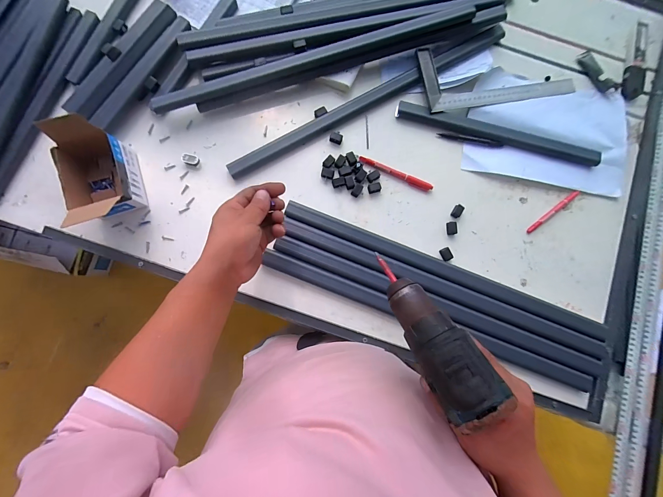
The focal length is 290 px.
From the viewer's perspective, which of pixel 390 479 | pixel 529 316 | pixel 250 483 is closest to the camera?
pixel 250 483

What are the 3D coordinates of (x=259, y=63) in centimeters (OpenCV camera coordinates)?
(-12.3, -31.7, 50.2)

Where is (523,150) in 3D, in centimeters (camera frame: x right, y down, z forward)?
(35.5, -18.1, 54.1)

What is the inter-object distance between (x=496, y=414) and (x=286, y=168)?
0.45m

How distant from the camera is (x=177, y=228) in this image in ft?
1.64

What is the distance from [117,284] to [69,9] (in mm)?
1219

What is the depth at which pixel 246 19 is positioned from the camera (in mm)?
515

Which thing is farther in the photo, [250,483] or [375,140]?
[375,140]

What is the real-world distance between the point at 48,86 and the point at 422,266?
71.8 cm

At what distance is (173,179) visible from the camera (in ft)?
1.66

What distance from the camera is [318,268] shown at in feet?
1.65

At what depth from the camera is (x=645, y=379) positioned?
0.54m

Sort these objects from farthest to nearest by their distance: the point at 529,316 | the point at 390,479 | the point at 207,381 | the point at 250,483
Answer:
1. the point at 207,381
2. the point at 529,316
3. the point at 390,479
4. the point at 250,483

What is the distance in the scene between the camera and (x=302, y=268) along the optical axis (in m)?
0.50

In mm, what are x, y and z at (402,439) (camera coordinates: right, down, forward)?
(64, 172, 265)

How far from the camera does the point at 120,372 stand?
29.5cm

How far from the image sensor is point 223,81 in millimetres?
498

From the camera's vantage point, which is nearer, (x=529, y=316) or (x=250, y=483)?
(x=250, y=483)

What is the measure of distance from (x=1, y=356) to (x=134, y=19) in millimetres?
1884

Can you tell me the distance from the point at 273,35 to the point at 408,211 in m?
0.39

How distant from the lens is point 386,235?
1.680ft

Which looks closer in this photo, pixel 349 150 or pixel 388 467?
pixel 388 467

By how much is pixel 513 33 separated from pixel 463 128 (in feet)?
0.68
